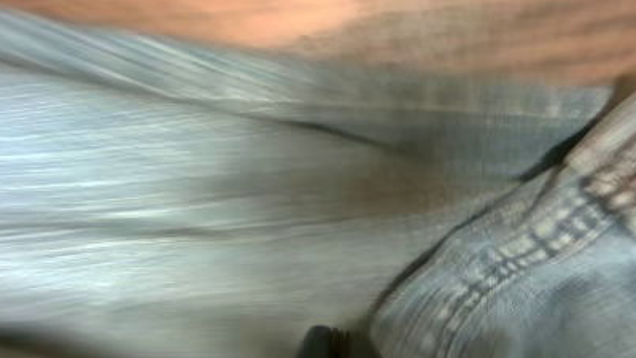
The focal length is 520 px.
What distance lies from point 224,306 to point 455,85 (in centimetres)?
9.8

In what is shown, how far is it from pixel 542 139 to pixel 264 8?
88mm

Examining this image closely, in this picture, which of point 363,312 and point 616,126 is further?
point 363,312

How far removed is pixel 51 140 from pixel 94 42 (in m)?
0.033

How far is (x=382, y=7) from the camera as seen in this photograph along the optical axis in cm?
14.5

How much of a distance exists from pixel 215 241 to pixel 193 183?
0.76 inches

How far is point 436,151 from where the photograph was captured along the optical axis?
0.150 meters

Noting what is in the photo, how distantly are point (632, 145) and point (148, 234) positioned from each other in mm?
144

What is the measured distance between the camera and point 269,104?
154mm

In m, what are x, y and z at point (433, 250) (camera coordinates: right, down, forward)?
(0.034, 0.021, 0.153)

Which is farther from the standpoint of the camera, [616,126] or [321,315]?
[321,315]

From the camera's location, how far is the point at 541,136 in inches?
5.69

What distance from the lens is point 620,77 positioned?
5.53 inches

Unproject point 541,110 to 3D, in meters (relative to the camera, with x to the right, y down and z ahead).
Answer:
(0.064, -0.019, 0.144)

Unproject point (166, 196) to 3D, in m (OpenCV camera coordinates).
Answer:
(-0.046, 0.005, 0.160)

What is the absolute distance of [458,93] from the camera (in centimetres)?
14.6

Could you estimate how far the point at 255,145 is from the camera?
156mm

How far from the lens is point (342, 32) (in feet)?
0.483

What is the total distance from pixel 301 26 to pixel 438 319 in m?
0.096

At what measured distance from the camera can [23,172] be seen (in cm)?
16.2
